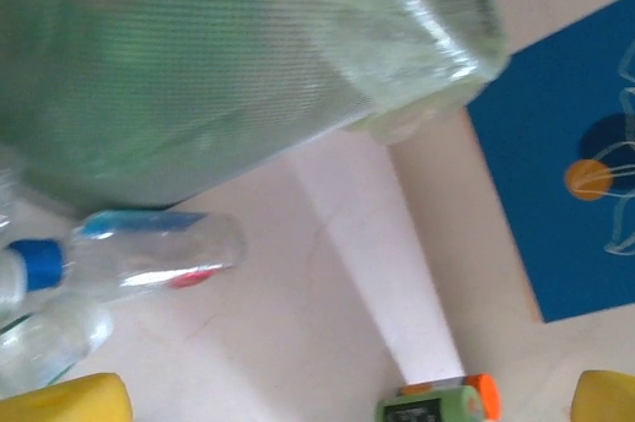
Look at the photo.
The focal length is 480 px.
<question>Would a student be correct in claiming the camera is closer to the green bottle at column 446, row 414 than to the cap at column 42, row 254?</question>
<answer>No</answer>
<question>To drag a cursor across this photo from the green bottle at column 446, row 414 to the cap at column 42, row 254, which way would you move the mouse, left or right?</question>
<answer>Left</answer>
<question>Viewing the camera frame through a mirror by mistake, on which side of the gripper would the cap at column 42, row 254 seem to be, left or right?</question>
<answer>Right</answer>
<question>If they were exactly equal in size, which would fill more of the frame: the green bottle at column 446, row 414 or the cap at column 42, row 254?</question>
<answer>The cap</answer>
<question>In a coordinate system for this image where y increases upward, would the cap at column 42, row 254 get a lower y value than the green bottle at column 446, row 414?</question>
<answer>No</answer>
